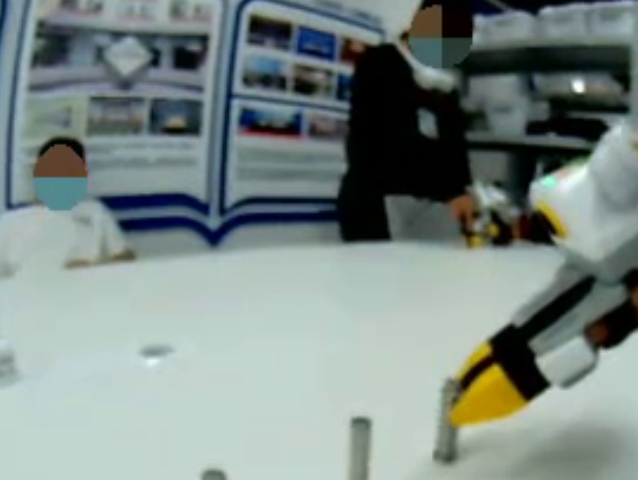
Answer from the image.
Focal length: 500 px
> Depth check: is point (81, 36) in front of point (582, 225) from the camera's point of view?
Nope.
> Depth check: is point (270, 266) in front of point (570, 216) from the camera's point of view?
Nope.
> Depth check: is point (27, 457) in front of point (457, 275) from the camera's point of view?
Yep.
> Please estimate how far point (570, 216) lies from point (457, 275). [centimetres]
approx 75.0 centimeters
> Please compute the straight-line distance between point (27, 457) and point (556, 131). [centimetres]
Around 264.5 centimeters.
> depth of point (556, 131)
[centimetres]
It's 238.4 centimeters away.
